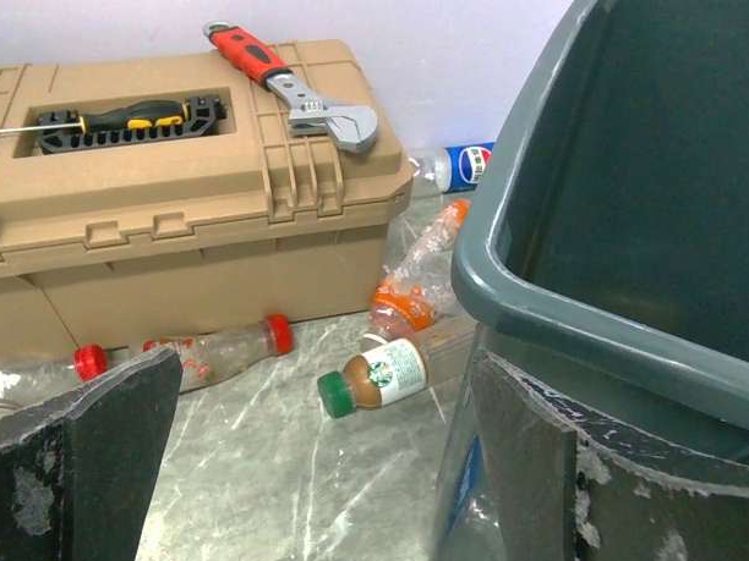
> Seen from behind a backlit sign showing this photo, does the red wrench at (x=286, y=86) appear to the right or left of the screwdriver at (x=109, y=119)?
Left.
> To shrink the gap between the screwdriver at (x=109, y=119) and the red wrench at (x=286, y=86), which way in the picture should the screwdriver at (x=109, y=119) be slid, right or left?
Right.
